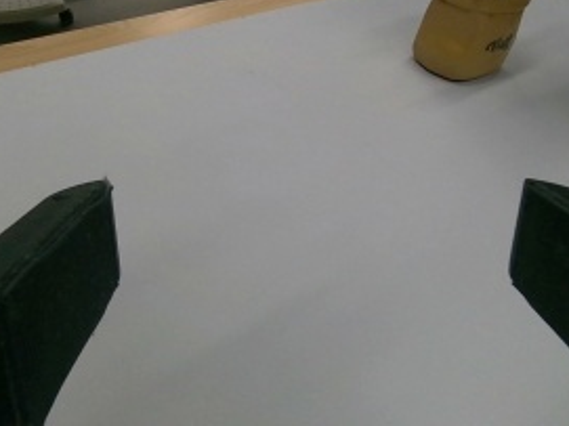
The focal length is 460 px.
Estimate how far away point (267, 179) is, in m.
0.284
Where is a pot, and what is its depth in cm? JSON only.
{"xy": [469, 22], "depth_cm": 35.2}
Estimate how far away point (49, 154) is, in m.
0.295
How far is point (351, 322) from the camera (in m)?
0.214
